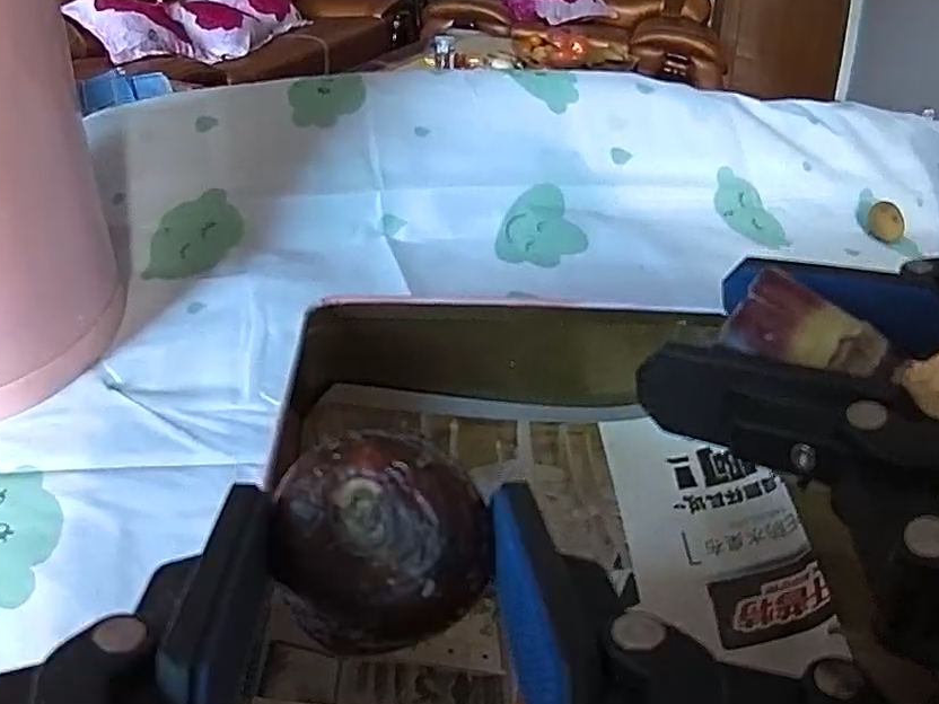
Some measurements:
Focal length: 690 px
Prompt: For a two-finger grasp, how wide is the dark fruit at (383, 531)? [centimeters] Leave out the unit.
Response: 3.6

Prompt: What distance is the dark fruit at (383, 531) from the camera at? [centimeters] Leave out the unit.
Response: 11.0

